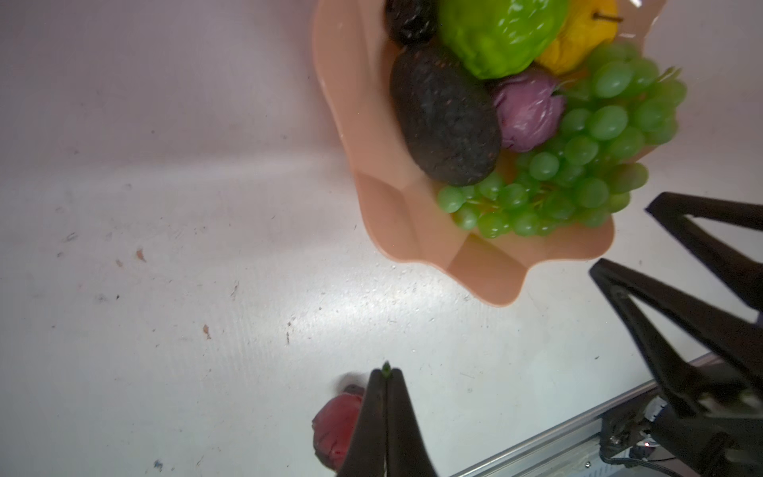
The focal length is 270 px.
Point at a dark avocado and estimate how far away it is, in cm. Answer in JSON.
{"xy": [443, 103], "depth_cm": 14.8}
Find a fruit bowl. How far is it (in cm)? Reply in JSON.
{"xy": [414, 234], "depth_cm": 17.5}
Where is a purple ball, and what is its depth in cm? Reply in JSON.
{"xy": [528, 108], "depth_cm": 17.3}
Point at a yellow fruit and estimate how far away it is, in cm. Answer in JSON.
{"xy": [586, 28], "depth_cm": 15.6}
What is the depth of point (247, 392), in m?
0.212
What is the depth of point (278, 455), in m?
0.232
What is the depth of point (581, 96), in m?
0.170
